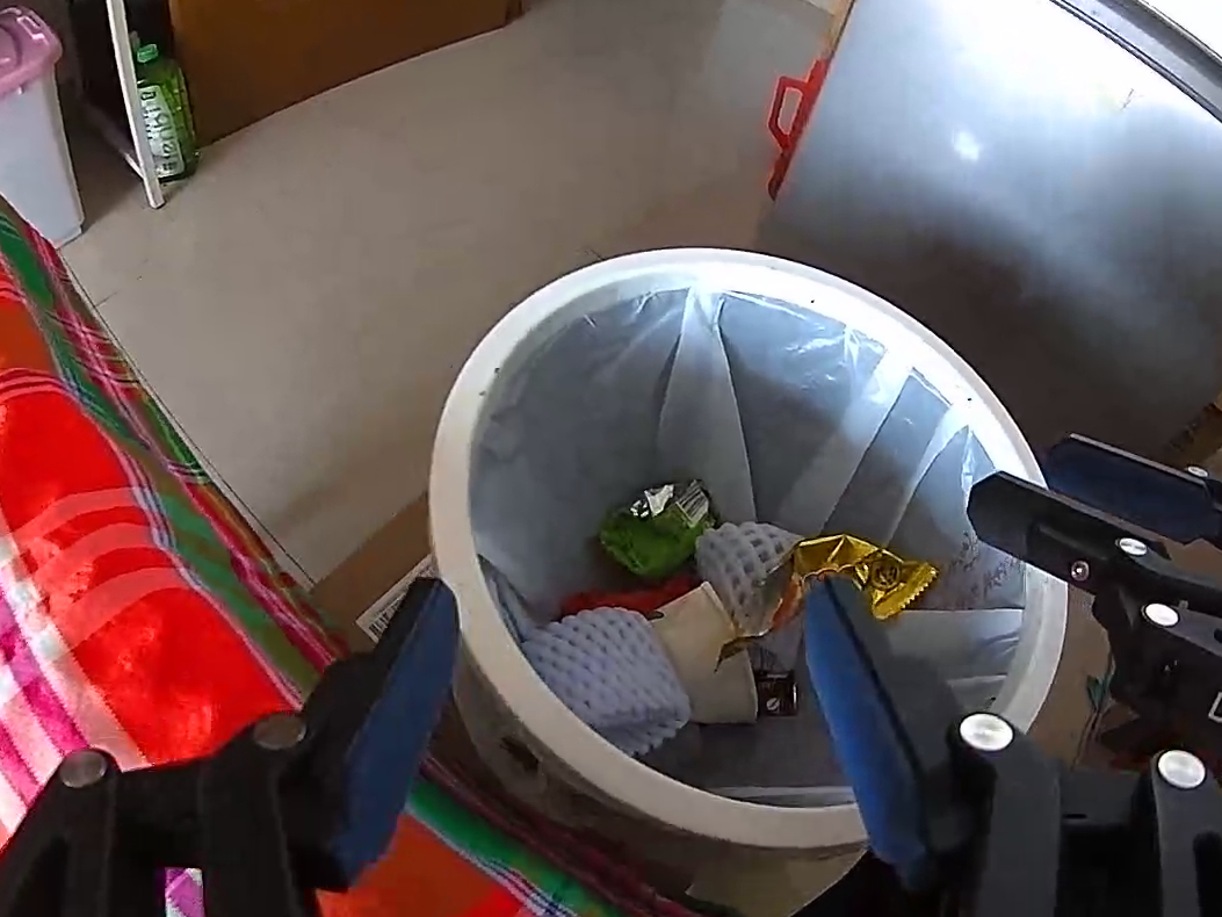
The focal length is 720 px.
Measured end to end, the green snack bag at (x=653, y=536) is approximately 6.1 cm.
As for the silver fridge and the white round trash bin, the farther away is the silver fridge.
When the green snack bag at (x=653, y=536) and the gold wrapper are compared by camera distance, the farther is the green snack bag.
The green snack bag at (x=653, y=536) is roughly 4.2 cm across.
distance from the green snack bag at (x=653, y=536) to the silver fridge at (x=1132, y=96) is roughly 48.6 cm
